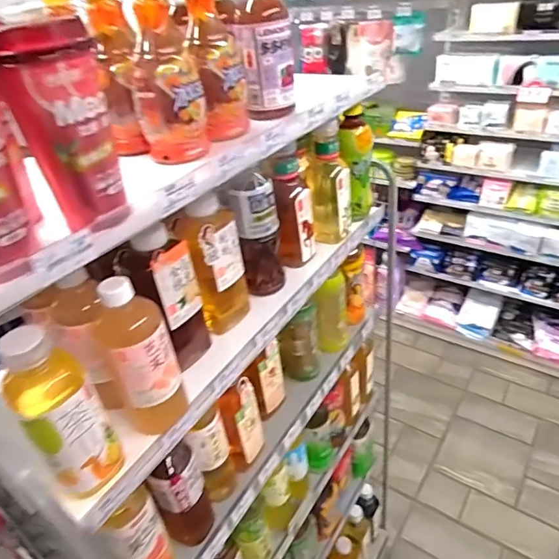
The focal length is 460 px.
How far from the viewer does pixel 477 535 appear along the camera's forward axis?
1.597m

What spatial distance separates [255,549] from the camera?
2.736 feet

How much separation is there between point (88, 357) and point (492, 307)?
209.4 centimetres

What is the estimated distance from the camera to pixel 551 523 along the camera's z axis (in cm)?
159.9

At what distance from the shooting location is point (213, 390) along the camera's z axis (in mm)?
554

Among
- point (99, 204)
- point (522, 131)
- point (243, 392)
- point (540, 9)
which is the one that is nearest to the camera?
point (99, 204)

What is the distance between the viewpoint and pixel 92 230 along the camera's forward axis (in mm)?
375

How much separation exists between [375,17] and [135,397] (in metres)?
1.838

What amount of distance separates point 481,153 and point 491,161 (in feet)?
0.165

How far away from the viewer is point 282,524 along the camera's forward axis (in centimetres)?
88.3

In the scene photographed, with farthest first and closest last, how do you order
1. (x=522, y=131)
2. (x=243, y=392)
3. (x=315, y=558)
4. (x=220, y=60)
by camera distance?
1. (x=522, y=131)
2. (x=315, y=558)
3. (x=243, y=392)
4. (x=220, y=60)

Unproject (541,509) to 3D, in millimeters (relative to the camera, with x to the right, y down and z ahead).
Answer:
(914, 802, 1644)

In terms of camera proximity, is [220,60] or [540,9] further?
[540,9]

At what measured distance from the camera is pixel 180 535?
2.111ft

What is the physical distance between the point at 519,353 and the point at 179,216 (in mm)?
2001

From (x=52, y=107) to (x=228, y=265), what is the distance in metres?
0.308

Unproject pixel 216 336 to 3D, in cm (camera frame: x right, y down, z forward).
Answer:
(-8.7, 7.9, 63.4)

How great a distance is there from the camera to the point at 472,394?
2.096 metres

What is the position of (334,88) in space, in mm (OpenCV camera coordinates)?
(77, -271, 659)

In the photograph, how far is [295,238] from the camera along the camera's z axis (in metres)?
0.725

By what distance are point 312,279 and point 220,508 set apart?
0.375m

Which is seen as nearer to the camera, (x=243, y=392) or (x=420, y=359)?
(x=243, y=392)

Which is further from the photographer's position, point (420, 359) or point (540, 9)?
point (420, 359)
